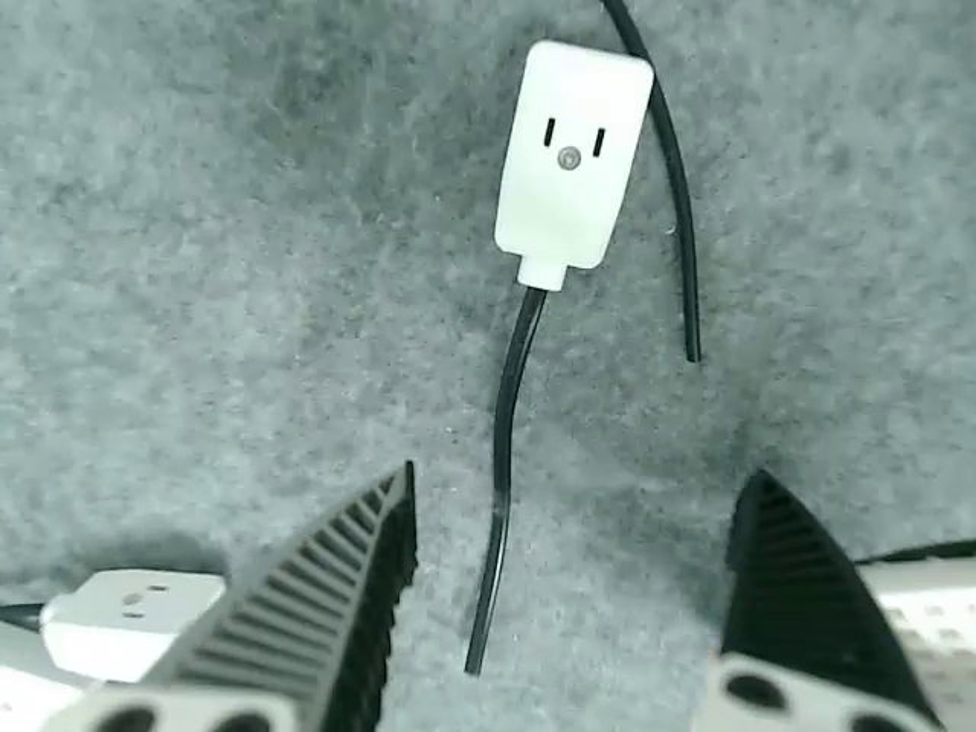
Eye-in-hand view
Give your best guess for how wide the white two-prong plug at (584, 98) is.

3.0 centimetres

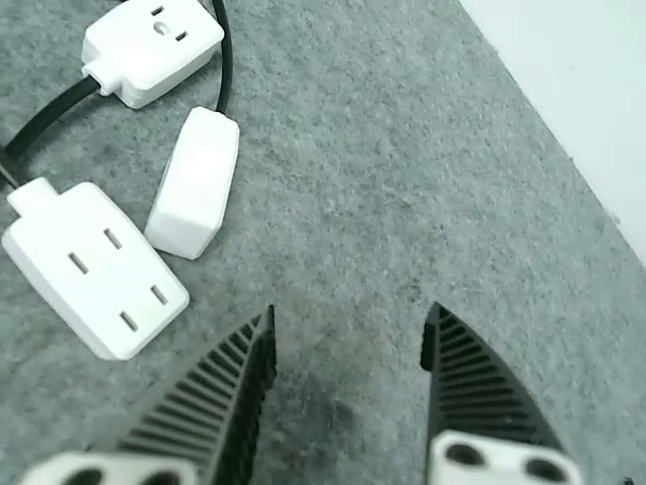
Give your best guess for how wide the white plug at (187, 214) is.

2.2 centimetres

